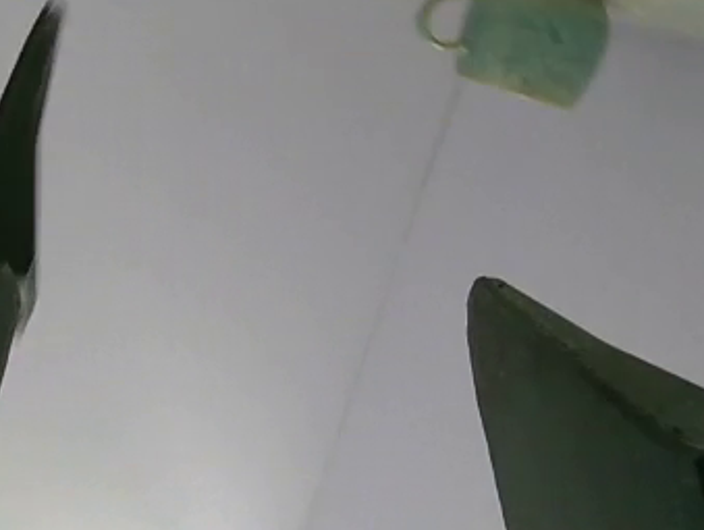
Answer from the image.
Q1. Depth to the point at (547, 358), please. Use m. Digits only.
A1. 0.111

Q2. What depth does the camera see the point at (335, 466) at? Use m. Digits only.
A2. 1.044

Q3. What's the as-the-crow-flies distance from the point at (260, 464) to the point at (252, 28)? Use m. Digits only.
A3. 0.517

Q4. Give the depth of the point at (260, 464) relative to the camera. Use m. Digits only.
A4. 0.996

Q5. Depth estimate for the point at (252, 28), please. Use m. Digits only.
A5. 0.795

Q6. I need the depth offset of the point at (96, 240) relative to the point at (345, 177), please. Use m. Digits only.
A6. -0.136

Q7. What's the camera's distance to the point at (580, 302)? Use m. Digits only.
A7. 0.773

